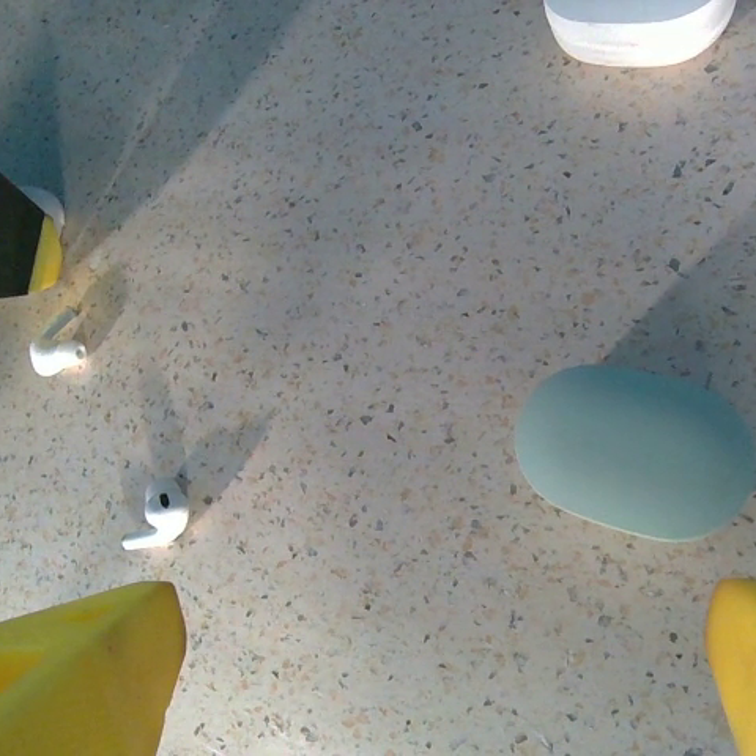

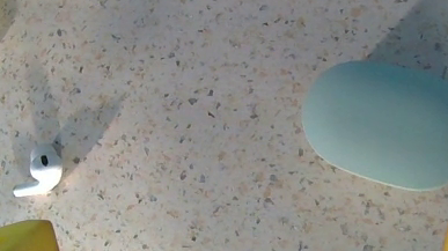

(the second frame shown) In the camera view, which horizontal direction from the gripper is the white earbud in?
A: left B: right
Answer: A
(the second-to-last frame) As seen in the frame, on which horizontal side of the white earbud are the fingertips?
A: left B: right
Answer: B
